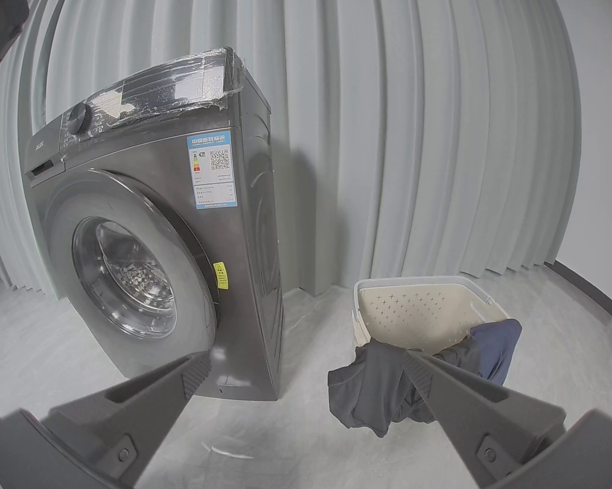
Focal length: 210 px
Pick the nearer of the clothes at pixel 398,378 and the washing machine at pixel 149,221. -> washing machine
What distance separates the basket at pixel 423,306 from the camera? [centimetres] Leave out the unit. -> 58.2
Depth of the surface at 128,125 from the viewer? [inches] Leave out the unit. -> 9.1
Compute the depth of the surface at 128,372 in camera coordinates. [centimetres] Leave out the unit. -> 49.6
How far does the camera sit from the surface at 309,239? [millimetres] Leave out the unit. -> 929
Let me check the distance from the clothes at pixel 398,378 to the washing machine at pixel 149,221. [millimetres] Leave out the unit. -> 477
